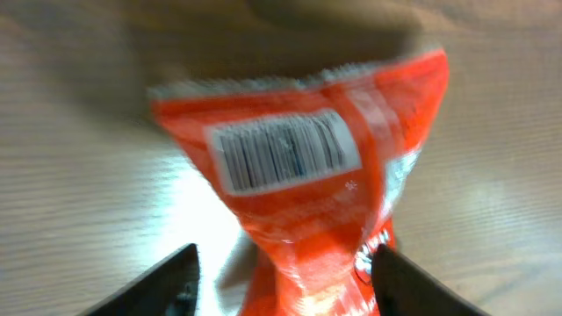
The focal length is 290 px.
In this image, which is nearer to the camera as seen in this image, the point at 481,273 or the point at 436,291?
the point at 436,291

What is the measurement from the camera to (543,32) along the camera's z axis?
0.499 ft

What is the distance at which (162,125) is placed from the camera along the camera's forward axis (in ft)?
0.392

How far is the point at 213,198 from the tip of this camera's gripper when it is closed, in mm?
56

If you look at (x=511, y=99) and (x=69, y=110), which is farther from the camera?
(x=511, y=99)

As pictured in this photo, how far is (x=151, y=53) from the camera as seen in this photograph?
4.32 inches

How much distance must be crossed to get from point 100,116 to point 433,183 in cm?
17.6

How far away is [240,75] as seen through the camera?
121 mm

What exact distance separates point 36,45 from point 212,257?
116 mm

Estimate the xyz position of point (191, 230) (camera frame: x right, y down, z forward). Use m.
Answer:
(-0.045, 0.036, 0.142)

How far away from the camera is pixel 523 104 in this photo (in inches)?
6.57

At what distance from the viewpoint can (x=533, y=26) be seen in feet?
0.490

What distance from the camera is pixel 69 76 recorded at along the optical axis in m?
0.106

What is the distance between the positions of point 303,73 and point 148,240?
10.8cm

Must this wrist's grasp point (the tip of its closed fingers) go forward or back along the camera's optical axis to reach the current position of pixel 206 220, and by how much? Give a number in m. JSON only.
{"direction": "forward", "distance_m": 0.047}

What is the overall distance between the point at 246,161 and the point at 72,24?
3.16 inches

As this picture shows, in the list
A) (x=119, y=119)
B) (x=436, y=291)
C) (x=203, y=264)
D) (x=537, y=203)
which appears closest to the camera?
(x=436, y=291)

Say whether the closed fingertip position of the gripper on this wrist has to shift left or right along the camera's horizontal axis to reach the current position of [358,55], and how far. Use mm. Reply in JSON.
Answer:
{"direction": "right", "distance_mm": 36}

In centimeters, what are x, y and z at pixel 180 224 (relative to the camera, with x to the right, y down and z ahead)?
(-5.0, 3.2, 13.9)

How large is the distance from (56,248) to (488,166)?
24.0cm

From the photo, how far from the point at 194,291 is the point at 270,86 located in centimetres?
8.5

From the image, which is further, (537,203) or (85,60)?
(537,203)

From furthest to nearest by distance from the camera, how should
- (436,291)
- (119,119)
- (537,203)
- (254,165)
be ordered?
(537,203), (119,119), (254,165), (436,291)

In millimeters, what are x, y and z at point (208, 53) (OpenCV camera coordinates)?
(-30, -42, 115)

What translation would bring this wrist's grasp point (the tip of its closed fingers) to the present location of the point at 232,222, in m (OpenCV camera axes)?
(-0.025, -0.001, 0.051)

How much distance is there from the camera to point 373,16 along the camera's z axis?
12.6 cm

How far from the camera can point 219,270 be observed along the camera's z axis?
155 millimetres
